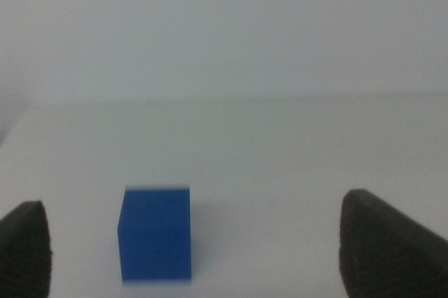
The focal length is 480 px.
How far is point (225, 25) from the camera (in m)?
0.606
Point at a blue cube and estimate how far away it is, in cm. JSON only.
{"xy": [155, 234], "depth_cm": 32.0}
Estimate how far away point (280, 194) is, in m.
0.450
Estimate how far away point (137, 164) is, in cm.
50.9
